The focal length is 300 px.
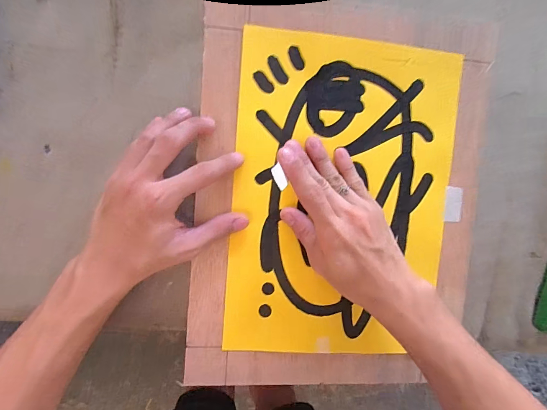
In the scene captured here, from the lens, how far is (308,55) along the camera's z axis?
27.1 centimetres

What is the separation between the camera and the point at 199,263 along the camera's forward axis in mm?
275

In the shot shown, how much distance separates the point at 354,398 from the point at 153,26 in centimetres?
135.8

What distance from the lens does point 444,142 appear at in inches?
11.57

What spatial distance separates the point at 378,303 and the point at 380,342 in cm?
8.7

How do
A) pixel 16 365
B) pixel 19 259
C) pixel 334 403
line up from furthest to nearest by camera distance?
1. pixel 334 403
2. pixel 19 259
3. pixel 16 365

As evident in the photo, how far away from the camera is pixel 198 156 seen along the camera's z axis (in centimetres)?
26.9

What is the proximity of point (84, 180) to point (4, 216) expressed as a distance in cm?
7.2

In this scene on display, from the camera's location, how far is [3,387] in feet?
0.642

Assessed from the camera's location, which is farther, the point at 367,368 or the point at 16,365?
the point at 367,368

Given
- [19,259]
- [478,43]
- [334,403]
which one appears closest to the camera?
[19,259]

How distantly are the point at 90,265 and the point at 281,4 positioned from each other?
272mm

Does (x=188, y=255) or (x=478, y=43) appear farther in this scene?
(x=478, y=43)

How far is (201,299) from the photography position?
277 mm

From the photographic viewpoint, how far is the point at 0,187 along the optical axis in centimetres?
25.1

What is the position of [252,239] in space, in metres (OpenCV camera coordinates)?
(-0.020, 0.033, 0.280)

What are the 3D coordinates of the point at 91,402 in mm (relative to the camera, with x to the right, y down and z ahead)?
(-624, 678, 1026)

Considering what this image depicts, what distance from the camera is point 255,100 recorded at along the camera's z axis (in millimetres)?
271

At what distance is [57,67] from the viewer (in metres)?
0.254

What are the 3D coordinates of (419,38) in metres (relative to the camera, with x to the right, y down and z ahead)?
(0.139, -0.159, 0.285)

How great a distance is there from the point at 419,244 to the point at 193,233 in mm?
219

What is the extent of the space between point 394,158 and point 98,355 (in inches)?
46.36

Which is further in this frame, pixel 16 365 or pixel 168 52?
pixel 168 52
